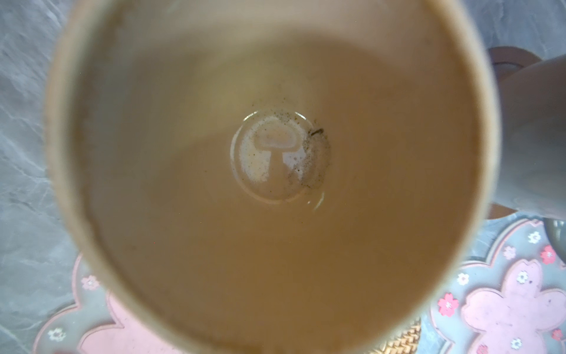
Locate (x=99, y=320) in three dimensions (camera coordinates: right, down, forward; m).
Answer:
(-0.121, 0.094, 0.136)

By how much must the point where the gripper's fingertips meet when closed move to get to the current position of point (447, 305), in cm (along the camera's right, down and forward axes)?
(13.7, 4.8, 6.4)

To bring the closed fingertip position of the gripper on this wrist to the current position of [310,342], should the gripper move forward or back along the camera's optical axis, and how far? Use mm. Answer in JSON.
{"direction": "back", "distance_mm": 48}

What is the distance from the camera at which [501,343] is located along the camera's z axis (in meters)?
0.17

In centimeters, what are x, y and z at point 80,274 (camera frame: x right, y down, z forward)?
(-13.0, 6.2, 13.1)

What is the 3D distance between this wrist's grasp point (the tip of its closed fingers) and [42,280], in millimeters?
159

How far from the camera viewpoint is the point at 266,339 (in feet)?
0.15

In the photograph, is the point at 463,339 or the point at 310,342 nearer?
the point at 310,342

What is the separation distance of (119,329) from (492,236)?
286 mm

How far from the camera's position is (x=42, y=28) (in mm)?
115

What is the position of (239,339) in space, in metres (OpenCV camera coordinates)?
(-0.009, 0.036, 0.046)

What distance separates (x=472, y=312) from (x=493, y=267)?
0.128 ft

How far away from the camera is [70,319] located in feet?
0.44

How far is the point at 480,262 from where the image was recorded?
0.517ft

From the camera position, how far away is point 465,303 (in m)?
0.16

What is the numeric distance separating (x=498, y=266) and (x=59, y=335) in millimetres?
330

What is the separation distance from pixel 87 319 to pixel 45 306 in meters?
0.03

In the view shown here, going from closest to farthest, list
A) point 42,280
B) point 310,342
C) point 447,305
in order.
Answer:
point 310,342, point 42,280, point 447,305

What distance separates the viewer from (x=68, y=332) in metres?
0.14

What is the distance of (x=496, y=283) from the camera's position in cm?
16.1

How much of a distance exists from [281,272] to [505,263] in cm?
20.7

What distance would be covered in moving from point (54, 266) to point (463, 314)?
0.30 metres

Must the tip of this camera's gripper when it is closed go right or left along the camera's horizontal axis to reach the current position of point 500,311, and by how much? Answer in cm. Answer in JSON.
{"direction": "right", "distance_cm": 18.5}

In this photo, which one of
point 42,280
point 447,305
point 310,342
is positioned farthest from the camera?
point 447,305

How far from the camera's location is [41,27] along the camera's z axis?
0.376 ft

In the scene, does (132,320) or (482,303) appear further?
(482,303)
